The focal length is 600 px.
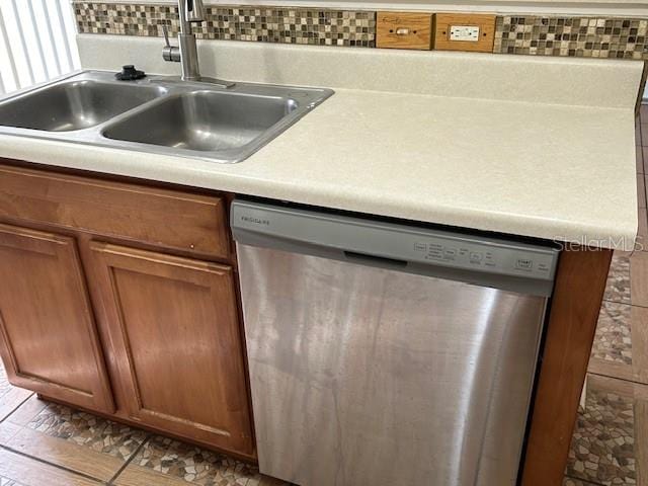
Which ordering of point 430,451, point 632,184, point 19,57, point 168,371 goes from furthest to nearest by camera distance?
1. point 19,57
2. point 168,371
3. point 430,451
4. point 632,184

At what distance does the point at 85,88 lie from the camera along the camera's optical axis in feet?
5.81

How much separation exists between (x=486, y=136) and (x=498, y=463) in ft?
2.20

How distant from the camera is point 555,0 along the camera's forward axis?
4.50ft

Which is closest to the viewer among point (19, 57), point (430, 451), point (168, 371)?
point (430, 451)

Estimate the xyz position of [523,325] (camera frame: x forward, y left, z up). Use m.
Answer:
(1.02, -0.34, -0.14)

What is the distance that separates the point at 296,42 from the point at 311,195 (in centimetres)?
73

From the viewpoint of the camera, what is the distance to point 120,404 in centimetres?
164

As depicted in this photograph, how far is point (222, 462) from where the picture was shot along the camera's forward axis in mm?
1653

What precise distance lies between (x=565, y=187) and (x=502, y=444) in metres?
0.50

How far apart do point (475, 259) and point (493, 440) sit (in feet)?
1.32

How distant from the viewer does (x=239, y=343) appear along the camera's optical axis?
1.34m

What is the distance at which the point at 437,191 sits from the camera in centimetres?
104

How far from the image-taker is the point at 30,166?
4.40 feet

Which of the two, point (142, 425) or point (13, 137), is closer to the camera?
point (13, 137)

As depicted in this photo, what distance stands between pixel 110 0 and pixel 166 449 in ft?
4.30

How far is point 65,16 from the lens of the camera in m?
2.34

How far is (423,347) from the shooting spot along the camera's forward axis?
3.67 ft

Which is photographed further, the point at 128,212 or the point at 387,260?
the point at 128,212

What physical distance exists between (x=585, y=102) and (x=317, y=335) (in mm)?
842

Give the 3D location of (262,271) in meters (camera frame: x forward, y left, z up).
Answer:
(1.20, 0.12, -0.06)

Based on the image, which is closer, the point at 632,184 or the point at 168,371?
the point at 632,184

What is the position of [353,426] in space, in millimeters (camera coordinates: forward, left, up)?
(1294, -64, -394)
